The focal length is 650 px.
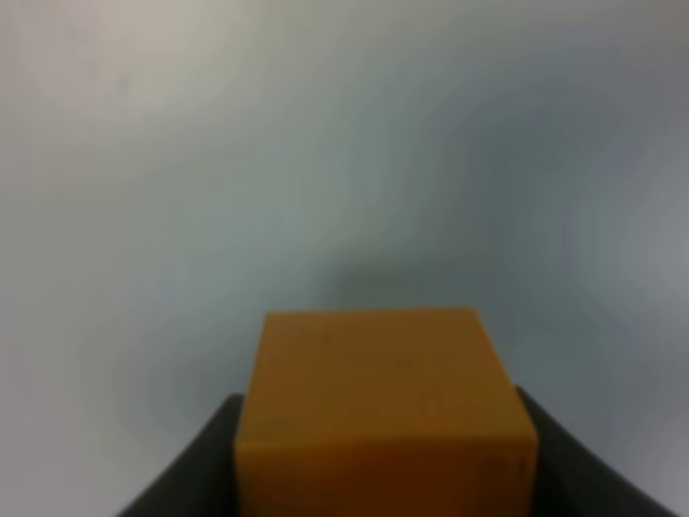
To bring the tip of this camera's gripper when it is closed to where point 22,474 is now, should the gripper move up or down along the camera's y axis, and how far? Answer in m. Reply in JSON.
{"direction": "down", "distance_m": 0.027}

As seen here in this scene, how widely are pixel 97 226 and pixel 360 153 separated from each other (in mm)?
65

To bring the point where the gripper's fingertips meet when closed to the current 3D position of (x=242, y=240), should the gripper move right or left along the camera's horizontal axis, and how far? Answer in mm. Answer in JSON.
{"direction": "left", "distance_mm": 27}

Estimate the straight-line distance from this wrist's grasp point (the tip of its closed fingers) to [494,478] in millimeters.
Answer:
29

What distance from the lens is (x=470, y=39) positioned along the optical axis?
145mm

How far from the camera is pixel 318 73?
146 mm

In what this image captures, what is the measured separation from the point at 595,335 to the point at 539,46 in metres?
0.07

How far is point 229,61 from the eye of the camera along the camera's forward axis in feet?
0.48

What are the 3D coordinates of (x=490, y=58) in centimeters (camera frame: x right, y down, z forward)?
(3.2, -4.5, 14.7)

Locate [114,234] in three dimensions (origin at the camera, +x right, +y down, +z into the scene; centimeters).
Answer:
(-5.4, -0.6, 15.4)

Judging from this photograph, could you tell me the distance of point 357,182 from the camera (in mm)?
154

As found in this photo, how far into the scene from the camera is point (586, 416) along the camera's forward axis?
0.18 m

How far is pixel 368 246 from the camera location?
0.16 metres

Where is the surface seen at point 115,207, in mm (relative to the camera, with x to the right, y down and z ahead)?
(-53, -12, 152)

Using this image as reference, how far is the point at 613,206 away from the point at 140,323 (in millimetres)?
119

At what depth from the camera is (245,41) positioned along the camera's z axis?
14.6cm

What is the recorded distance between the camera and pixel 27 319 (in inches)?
6.24

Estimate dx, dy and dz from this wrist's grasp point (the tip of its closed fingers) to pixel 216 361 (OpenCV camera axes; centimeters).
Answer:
(-3.5, -0.4, 4.5)

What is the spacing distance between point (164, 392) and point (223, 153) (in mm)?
65

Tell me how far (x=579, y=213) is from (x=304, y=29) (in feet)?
0.26

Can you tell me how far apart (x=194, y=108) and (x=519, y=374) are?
0.351 feet

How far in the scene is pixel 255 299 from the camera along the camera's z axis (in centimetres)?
16.5
